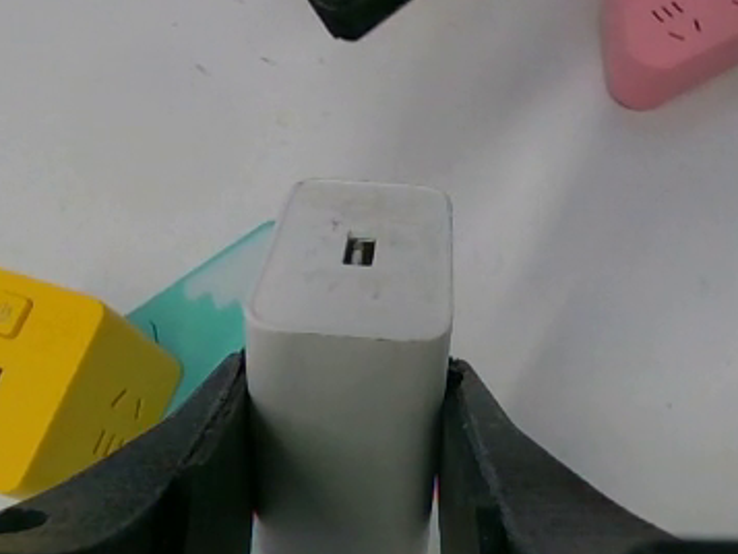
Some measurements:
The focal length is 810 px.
Prompt: Which object lies further away from the lens, the point at [604, 348] or the point at [393, 195]?
Response: the point at [604, 348]

Prompt: Distance between the point at [156, 228] and the point at [503, 526] please
Use centimetres.
Response: around 32.8 cm

Prompt: camera to the point at [11, 371] distance pls
Use centimetres.
Response: around 23.0 cm

Prompt: Of the point at [503, 526] and the point at [557, 249], which lies nearer to the camera?
Response: the point at [503, 526]

Prompt: Depth reading at the point at [156, 228] (centimetres)?
Response: around 37.8 cm

Prompt: Between the point at [422, 135] and the point at [393, 195], how far is it (centimetres)?
Response: around 25.6 cm

